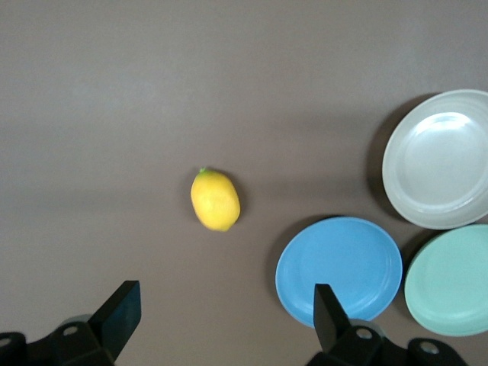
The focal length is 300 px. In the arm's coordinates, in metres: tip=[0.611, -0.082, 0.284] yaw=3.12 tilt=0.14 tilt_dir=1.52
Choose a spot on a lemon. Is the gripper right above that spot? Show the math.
Lemon: pixel (216, 201)
Where the gripper would land: (240, 184)
Error right in the picture ≈ -0.031 m
Error up in the picture ≈ -0.011 m
Picture right, in the arm's axes = (cos(yaw), sin(yaw)) = (cos(3.12), sin(3.12)) = (-1.000, 0.022)
Picture up, in the arm's axes = (-sin(yaw), cos(yaw)) = (-0.022, -1.000)
Move = error right · picture right + error up · picture up = -0.031 · (-1.000, 0.022) + (-0.011) · (-0.022, -1.000) = (0.031, 0.010) m
Goal = tip + move = (0.611, -0.082) + (0.031, 0.010) = (0.642, -0.072) m
Length of the move = √(0.031² + 0.010²) = 0.033 m
Lined up (within 0.02 m)? 0.033 ≥ 0.02, so no
